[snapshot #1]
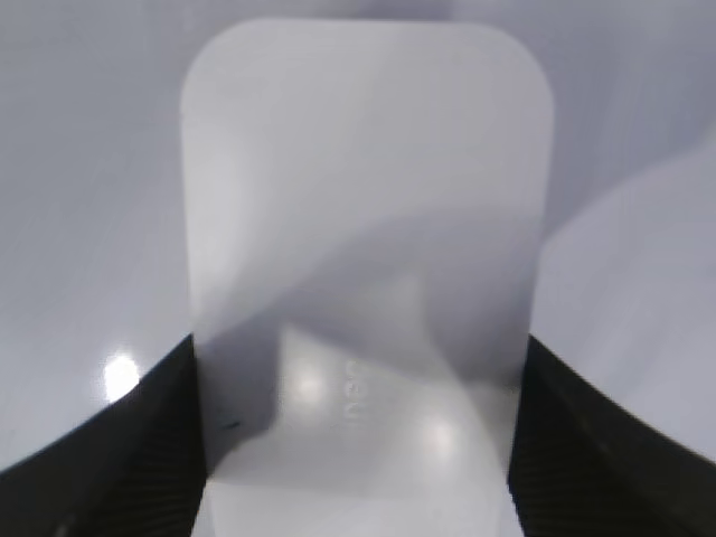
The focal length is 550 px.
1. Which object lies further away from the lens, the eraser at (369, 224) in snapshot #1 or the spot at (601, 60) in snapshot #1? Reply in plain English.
Of the eraser at (369, 224) in snapshot #1 and the spot at (601, 60) in snapshot #1, the one sitting further away is the spot at (601, 60) in snapshot #1.
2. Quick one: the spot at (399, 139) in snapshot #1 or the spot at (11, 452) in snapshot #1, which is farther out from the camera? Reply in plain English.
Looking at the spot at (11, 452) in snapshot #1 and the spot at (399, 139) in snapshot #1, the one further back is the spot at (11, 452) in snapshot #1.
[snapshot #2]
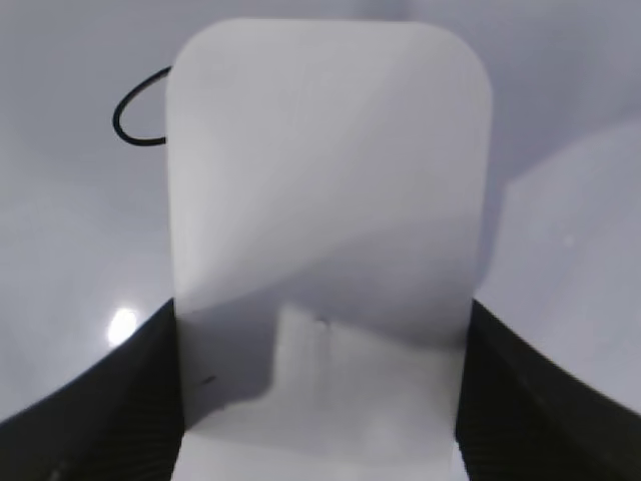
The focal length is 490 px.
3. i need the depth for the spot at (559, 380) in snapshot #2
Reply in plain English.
The spot at (559, 380) in snapshot #2 sits 81 millimetres from the camera.
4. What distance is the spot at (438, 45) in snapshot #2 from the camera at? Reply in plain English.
The camera sees the spot at (438, 45) in snapshot #2 at a depth of 87 millimetres.
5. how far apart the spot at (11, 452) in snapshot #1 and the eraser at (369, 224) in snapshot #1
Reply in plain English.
The Euclidean distance from the spot at (11, 452) in snapshot #1 to the eraser at (369, 224) in snapshot #1 measures 147 millimetres.
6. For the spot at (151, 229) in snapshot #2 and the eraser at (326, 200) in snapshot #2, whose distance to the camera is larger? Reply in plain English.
Checking the spot at (151, 229) in snapshot #2 against the eraser at (326, 200) in snapshot #2, the farther from the camera turns out to be the spot at (151, 229) in snapshot #2.
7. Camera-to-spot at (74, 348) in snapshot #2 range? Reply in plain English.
From where the picture was taken, the spot at (74, 348) in snapshot #2 is about 193 millimetres away.
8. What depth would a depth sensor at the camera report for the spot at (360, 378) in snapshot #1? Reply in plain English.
The depth of the spot at (360, 378) in snapshot #1 is 104 millimetres.
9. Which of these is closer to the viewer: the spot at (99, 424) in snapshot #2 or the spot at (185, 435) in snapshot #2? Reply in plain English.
Comparing the spot at (99, 424) in snapshot #2 and the spot at (185, 435) in snapshot #2, the smaller distance from the camera belongs to the spot at (99, 424) in snapshot #2.
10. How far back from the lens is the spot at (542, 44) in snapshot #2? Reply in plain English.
The spot at (542, 44) in snapshot #2 lies at roughly 162 millimetres from the camera.
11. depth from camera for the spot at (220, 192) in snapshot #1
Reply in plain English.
Judging by eye, the spot at (220, 192) in snapshot #1 is 94 millimetres from the camera.
